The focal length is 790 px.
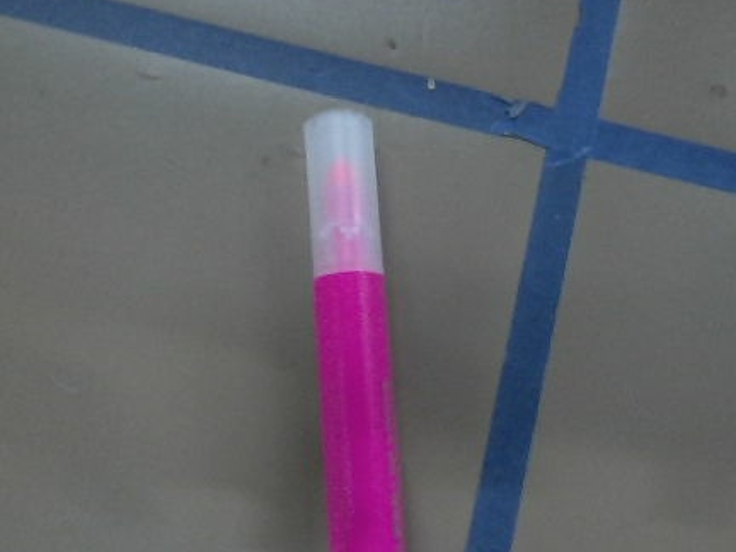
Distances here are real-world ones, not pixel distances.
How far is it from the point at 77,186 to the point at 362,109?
6.7 cm

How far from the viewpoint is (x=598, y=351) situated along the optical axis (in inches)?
7.05

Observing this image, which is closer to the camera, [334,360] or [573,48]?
[334,360]

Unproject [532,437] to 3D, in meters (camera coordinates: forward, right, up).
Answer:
(0.175, 0.037, -0.036)

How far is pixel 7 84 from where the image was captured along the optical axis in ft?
0.602

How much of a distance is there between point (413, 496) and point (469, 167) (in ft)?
0.249

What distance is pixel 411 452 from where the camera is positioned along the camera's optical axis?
174 mm

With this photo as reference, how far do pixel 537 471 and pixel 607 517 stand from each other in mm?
19

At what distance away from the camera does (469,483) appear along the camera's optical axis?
0.173 m

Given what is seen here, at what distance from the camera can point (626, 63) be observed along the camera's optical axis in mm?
190

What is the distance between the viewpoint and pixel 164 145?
0.599 ft

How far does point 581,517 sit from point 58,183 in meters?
0.139

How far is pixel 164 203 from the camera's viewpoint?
0.592ft

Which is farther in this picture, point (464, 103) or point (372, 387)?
point (464, 103)

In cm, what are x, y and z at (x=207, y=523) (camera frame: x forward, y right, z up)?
(17.0, -3.5, -5.3)

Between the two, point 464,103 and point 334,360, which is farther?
point 464,103

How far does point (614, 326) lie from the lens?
0.591 feet

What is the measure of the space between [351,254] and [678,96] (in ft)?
0.293

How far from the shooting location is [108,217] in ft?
0.589

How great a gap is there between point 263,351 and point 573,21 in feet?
0.353

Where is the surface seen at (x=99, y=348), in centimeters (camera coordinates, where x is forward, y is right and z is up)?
(17.5, -5.9, -1.6)
